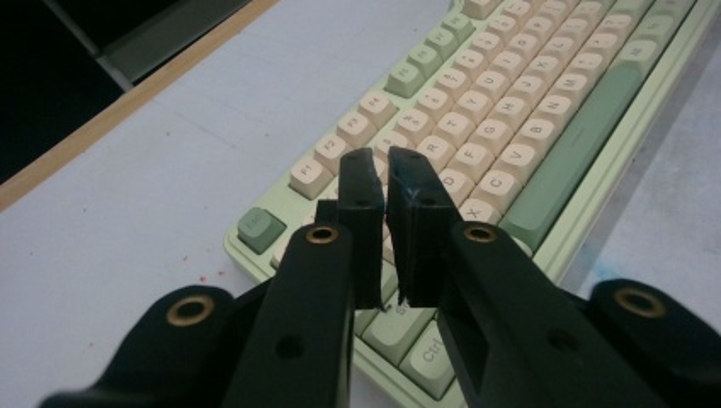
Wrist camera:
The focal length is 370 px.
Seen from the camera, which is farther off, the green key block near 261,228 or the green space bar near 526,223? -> The green key block.
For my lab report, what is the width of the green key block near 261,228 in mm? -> 19 millimeters.
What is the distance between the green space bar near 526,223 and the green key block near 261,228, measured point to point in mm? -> 120 millimeters.
